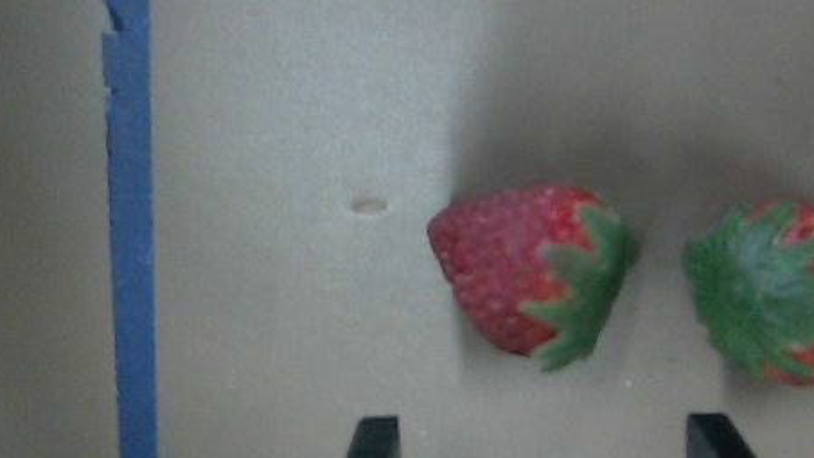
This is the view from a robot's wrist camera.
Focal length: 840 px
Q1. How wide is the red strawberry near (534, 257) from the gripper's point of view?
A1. About 31mm, judging by the image.

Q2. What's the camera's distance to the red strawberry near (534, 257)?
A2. About 133mm.

